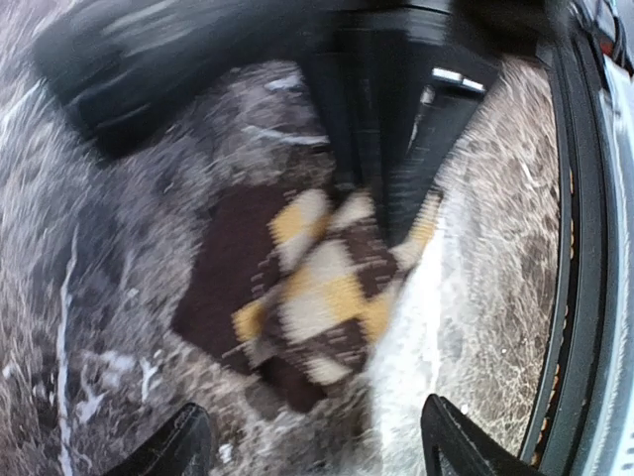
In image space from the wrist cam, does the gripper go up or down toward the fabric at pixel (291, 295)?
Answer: up
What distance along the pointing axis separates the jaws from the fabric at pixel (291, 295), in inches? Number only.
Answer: 1.2
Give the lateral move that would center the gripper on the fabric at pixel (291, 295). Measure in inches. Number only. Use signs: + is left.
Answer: 0.3
